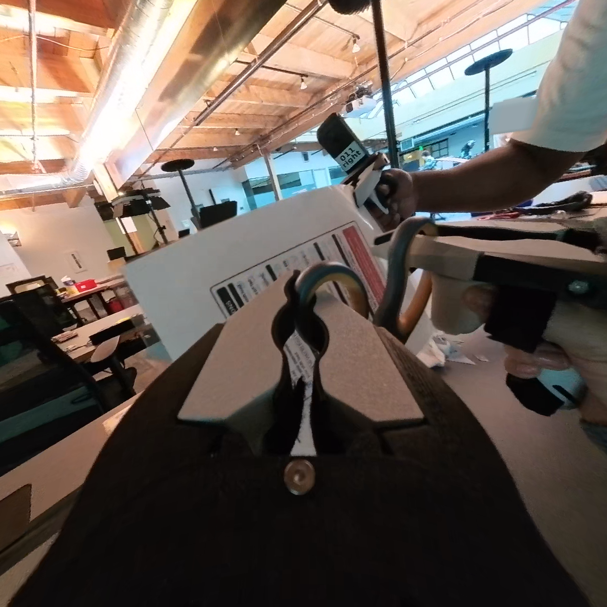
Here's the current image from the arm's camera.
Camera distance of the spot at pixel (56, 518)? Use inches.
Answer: 11.0
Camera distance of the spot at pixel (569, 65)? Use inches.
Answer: 12.2
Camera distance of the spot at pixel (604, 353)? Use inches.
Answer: 4.5
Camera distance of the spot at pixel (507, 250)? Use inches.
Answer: 4.9
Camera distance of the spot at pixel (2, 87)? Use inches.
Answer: 110.1
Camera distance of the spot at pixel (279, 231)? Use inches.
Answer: 9.6
